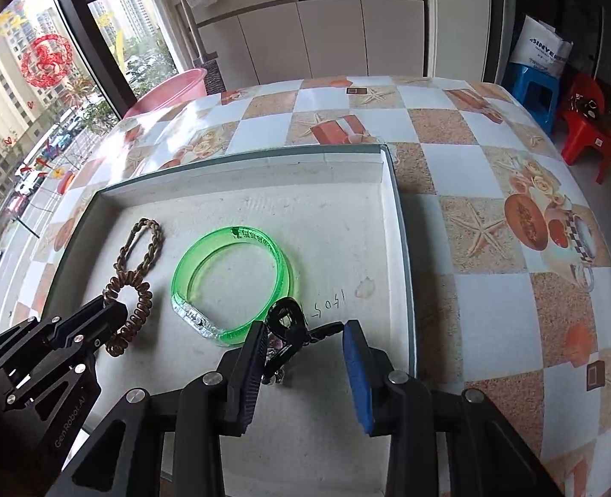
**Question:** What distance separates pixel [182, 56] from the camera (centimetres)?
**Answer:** The depth is 100.6 cm.

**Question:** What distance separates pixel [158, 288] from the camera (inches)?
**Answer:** Roughly 6.7 in.

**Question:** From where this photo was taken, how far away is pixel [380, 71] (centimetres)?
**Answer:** That's 107.6 cm.

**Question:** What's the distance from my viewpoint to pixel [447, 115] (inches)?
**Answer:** Its depth is about 9.0 in.

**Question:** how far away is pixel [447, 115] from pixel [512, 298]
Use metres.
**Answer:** About 0.203 m apart.

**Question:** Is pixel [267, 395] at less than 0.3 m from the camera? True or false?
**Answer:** true

